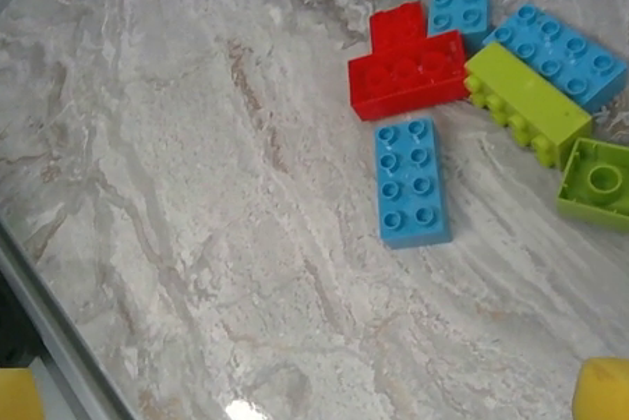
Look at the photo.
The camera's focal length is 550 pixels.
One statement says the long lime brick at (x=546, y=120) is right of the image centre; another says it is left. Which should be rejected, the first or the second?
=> The second
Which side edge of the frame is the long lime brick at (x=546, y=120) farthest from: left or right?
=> Left
